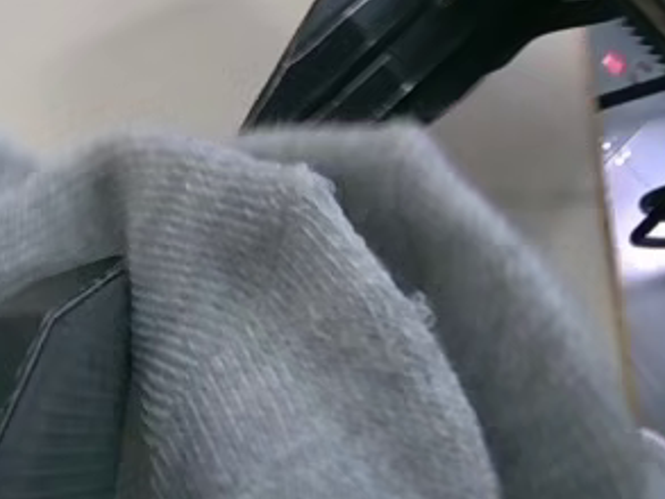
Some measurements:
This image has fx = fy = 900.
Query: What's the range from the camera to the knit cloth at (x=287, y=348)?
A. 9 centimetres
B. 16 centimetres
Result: A.
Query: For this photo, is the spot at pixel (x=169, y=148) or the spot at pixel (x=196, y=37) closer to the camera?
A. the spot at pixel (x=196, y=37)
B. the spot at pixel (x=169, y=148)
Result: B.
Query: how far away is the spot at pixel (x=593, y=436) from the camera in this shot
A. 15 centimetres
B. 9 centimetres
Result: B.
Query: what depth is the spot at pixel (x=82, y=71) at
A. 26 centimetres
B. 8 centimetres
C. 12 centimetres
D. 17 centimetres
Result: D.
